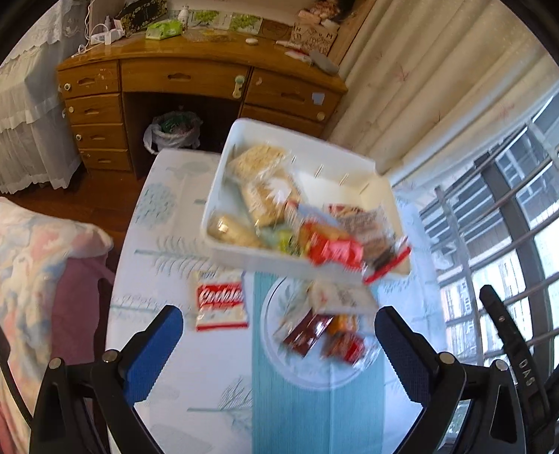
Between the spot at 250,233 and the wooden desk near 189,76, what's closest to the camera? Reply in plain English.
The spot at 250,233, it seems.
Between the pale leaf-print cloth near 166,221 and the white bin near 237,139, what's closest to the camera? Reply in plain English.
The pale leaf-print cloth, it seems.
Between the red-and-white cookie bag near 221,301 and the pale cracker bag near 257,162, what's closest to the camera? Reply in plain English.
The red-and-white cookie bag, it seems.
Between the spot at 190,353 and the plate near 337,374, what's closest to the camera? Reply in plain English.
The spot at 190,353, it seems.
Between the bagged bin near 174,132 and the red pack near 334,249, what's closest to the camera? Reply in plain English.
The red pack, it seems.
